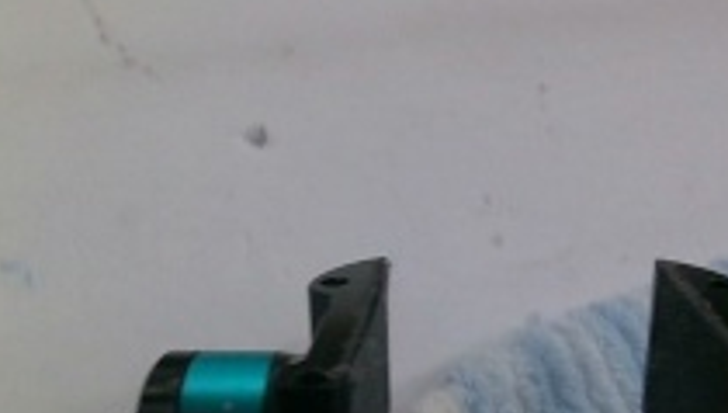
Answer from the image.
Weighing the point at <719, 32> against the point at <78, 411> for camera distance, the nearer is the point at <78, 411>.
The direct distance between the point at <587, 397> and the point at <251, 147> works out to 92 mm.
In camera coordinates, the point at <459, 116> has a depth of 199 mm.
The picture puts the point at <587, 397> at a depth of 141 mm.
